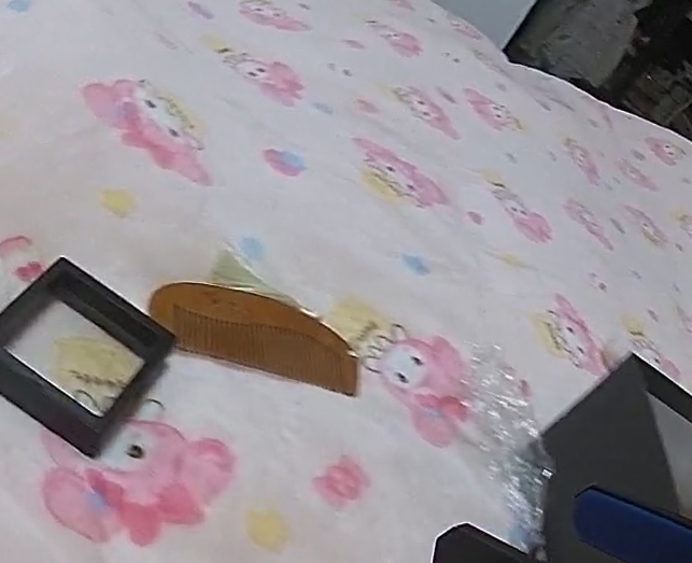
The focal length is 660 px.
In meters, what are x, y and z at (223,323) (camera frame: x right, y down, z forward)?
(-0.061, 0.021, 0.327)

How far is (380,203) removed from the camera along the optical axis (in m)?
0.500

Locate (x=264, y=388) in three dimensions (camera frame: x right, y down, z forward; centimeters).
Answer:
(-3.9, 5.1, 31.7)

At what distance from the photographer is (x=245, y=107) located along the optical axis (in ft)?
1.635

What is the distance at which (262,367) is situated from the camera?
32.5 cm

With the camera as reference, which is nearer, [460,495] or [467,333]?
[460,495]

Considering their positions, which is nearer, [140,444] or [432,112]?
[140,444]

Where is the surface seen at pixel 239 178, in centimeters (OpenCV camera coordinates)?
(-6.6, -6.7, 42.0)

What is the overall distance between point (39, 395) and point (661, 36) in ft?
7.008

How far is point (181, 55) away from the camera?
0.488 meters

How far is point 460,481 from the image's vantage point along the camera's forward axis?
0.350 meters

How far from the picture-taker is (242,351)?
0.324 meters

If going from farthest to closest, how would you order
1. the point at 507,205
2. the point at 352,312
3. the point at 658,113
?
the point at 658,113 > the point at 507,205 > the point at 352,312

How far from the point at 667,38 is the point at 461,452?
1971 millimetres

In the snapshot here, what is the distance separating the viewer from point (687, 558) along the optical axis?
6.13 inches

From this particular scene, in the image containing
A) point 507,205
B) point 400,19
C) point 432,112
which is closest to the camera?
point 507,205

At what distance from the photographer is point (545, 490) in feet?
1.240

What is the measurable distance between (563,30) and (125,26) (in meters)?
1.772

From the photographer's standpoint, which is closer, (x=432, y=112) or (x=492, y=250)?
(x=492, y=250)

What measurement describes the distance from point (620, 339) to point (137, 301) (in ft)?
1.566

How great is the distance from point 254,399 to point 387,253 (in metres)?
0.187

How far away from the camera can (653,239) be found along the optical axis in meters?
0.919

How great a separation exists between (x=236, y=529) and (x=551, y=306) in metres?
0.381
